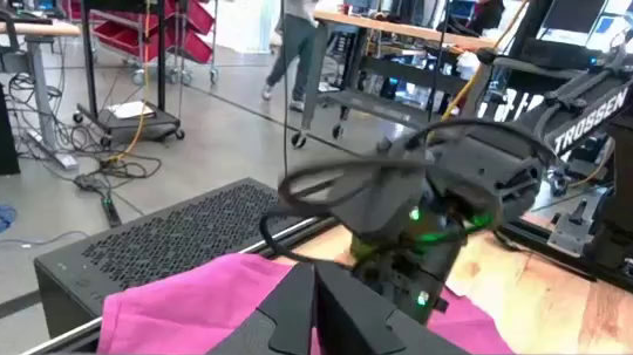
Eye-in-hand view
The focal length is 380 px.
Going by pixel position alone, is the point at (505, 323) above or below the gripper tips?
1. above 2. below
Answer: 2.
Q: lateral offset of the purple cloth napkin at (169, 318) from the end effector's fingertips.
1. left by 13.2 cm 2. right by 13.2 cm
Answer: 1.
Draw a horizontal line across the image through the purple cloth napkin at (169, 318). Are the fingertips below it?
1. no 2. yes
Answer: 1.
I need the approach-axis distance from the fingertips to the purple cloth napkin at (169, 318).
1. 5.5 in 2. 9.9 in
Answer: 2.
